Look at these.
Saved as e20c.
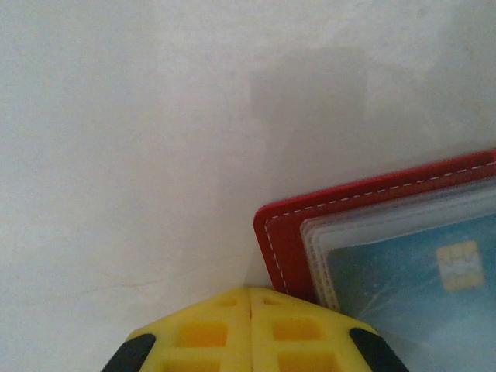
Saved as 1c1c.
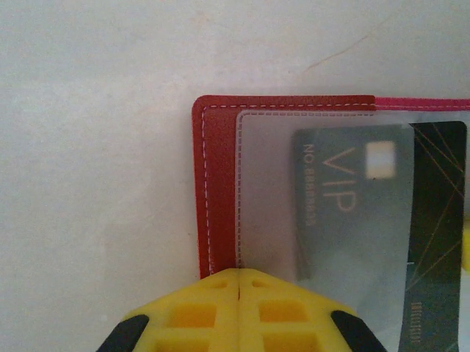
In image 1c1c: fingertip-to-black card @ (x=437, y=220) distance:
7 centimetres
